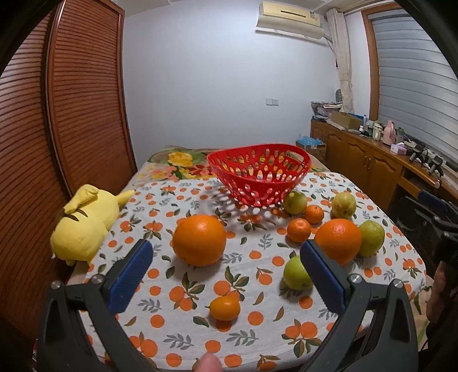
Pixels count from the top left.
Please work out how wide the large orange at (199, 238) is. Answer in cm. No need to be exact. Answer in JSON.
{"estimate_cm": 8}
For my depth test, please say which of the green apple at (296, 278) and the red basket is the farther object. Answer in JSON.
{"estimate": "red basket"}
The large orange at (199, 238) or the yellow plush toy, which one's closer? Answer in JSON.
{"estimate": "large orange"}
